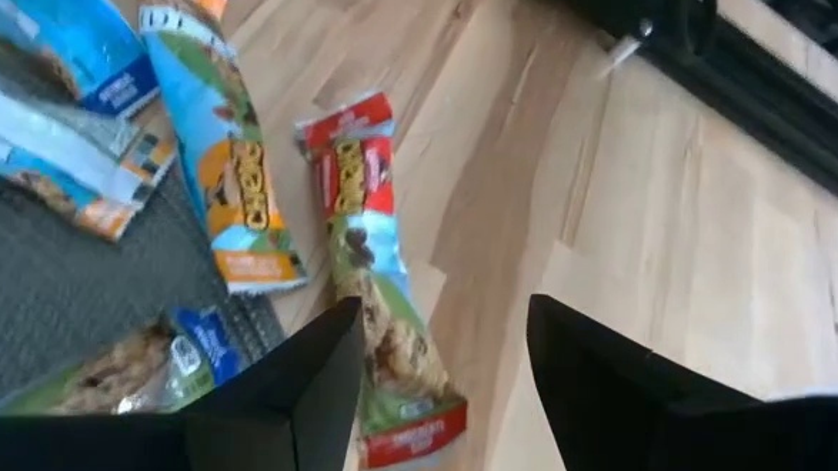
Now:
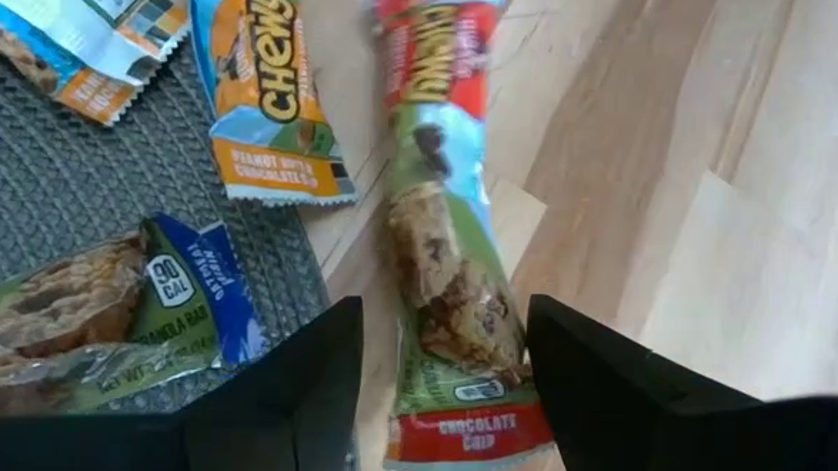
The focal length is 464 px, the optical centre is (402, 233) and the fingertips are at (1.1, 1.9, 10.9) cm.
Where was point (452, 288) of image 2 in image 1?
[386, 339]
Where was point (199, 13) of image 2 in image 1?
[187, 154]
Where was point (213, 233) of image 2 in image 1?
[211, 315]
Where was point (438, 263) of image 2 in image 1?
[374, 323]
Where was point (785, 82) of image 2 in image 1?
[603, 171]
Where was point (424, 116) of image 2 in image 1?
[350, 223]
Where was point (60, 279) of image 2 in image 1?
[107, 362]
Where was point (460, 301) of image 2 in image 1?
[392, 348]
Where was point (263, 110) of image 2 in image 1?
[247, 226]
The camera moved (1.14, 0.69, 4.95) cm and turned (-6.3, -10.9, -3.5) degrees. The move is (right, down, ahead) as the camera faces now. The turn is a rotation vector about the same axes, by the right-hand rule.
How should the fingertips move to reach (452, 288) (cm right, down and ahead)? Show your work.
Match in image 1: (386, 339)
Lens distortion: small
With the camera's turn undone = (386, 339) rotated by (6.3, 10.9, 3.5) degrees = (469, 289)
Disparity in x = 469 - 452 = 17 px
Pixels from centre = 469 - 402 = 67 px
Depth = (focal length × move right - pixels from centre × move ahead) / disparity = (464 × 1.14 - 67 × 4.95) / 17 = (528.96 - 331.65) / 17 = 197.31 / 17 = 11.6 cm
Right of the camera = (x - centre x) × depth / focal length = (452 - 402) × 11.6 / 464 = 1.2 cm
Down from the camera = (y - centre y) × depth / focal length = (288 - 233) × 11.6 / 464 = 1.4 cm
From the fingertips = (right, down, depth) - fingertips = (1.2, 1.4, 11.6) - (1.1, 1.9, 10.9) = (0.1, -0.5, 0.7) cm
Would closing now pinch that exact spot? maybe
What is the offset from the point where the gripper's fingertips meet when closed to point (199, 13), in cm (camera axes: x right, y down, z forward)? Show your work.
Match in image 1: (187, 154)
Lens distortion: small
With the camera's turn undone = (187, 154) rotated by (6.3, 10.9, 3.5) degrees = (289, 97)
Disparity in x = 289 - 199 = 90 px
Pixels from centre = 289 - 402 = -113 px
Depth = (focal length × move right - pixels from centre × move ahead) / disparity = (464 × 1.14 - (-113) × 4.95) / 90 = (528.96 - (-559.35)) / 90 = 1088.31 / 90 = 12.1 cm
Right of the camera = (x - centre x) × depth / focal length = (199 - 402) × 12.1 / 464 = -5.3 cm
Down from the camera = (y - centre y) × depth / focal length = (13 - 233) × 12.1 / 464 = -5.7 cm
From the fingertips = (right, down, depth) - fingertips = (-5.3, -5.7, 12.1) - (1.1, 1.9, 10.9) = (-6.4, -7.6, 1.2) cm
Would closing now pinch that exact spot? no
